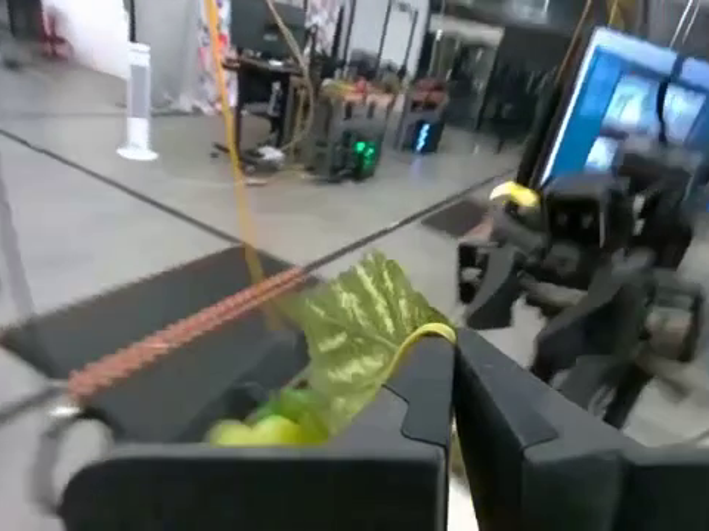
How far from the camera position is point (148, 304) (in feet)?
8.081

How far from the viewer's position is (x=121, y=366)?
6.643 ft

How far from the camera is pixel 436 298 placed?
302.0cm

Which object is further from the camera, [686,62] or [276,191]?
[276,191]

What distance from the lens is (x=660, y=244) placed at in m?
0.367

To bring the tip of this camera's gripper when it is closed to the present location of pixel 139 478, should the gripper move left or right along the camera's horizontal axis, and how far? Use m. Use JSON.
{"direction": "left", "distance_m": 0.037}

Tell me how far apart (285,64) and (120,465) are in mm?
5072

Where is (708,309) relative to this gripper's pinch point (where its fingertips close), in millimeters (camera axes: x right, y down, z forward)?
(202, 7, 171)

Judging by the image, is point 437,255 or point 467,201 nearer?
point 437,255

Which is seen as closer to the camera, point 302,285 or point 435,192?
point 302,285

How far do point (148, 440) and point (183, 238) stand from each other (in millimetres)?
1740

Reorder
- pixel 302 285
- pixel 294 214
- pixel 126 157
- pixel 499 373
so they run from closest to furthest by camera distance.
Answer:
1. pixel 499 373
2. pixel 302 285
3. pixel 294 214
4. pixel 126 157

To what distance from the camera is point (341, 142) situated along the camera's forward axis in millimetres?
4994

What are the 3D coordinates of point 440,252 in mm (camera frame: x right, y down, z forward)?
(690, -99, 3743)

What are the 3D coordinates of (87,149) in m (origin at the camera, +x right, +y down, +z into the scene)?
(-2.284, -1.000, 4.359)

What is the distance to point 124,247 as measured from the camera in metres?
2.965

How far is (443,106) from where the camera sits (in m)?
5.715

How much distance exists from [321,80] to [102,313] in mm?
3458

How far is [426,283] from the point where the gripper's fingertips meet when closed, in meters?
3.138

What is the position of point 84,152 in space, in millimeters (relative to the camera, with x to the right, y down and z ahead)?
(-2266, -957, 4280)

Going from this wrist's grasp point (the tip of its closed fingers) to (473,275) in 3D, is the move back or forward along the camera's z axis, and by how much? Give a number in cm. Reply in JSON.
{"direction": "forward", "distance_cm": 27.8}

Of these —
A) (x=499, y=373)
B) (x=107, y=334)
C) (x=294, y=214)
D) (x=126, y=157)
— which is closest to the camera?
(x=499, y=373)

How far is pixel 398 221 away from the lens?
427.2 cm

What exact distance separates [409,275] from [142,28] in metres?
3.837

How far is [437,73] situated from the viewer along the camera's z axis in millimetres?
5504

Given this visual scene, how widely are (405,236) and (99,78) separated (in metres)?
4.393

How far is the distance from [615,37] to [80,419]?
1763 millimetres
